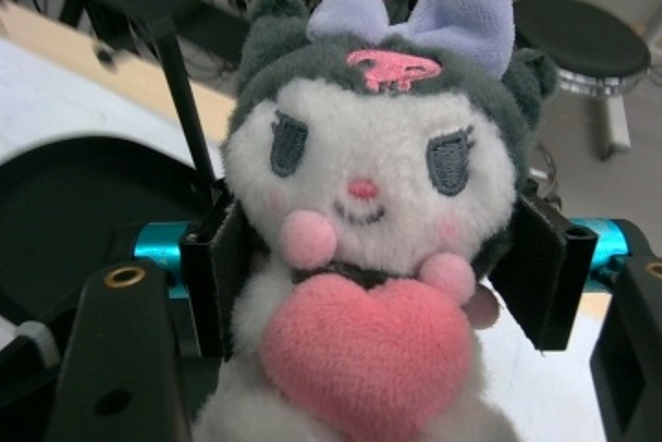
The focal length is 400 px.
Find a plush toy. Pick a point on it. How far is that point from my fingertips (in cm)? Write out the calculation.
Where the fingertips would meet: pixel (369, 244), depth ≈ 11.2 cm
Plush toy: pixel (374, 150), depth ≈ 8.0 cm
Ahead = object depth − fingertip depth = 8.0 − 11.2 = -3.2 cm
Right of the fingertips ≈ -0.2 cm
Down from the fingertips ≈ -2.1 cm
Distance = √(ahead² + right² + down²) = √((-3.2)² + (-0.2)² + (-2.1)²) = 3.8 cm
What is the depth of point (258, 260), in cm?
9.4
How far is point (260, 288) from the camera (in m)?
0.087
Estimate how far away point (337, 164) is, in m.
0.081
